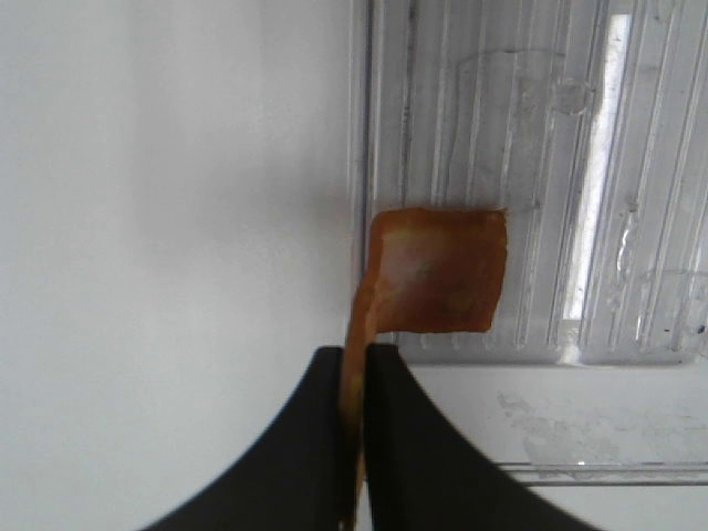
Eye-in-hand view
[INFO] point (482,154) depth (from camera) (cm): 17.2
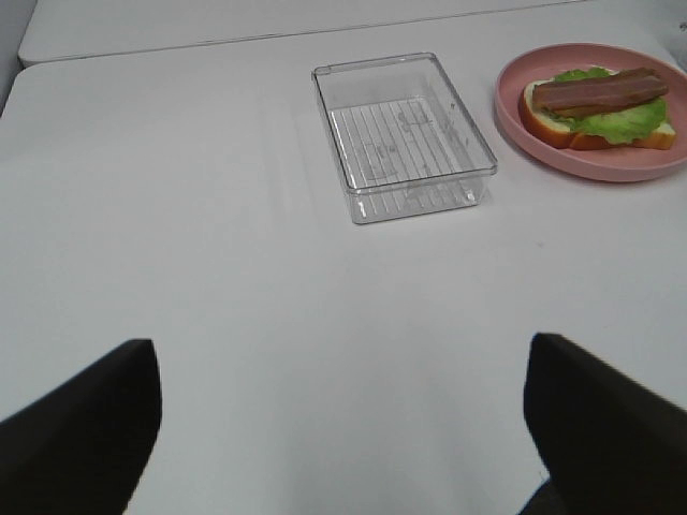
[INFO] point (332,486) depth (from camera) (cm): 33.3
